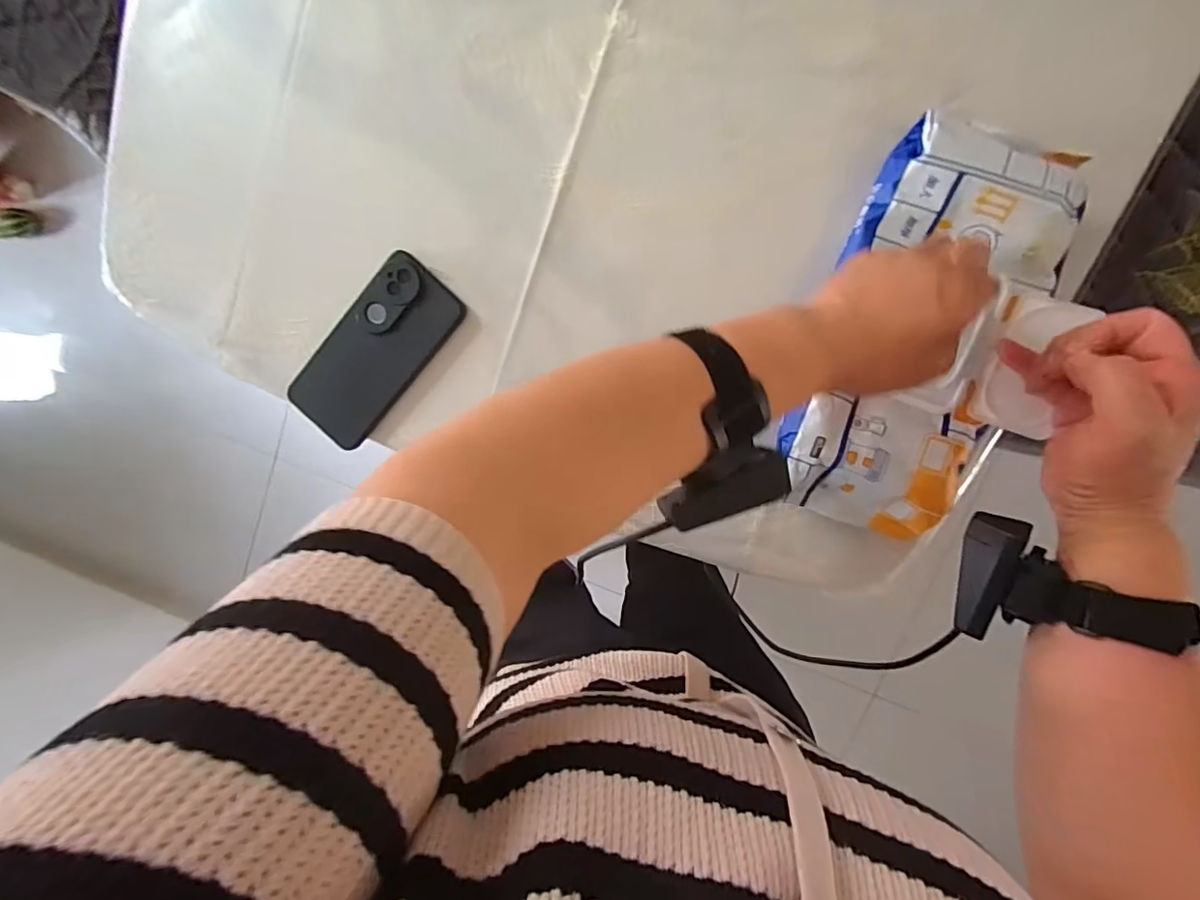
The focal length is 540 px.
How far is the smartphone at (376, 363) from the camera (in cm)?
45.6
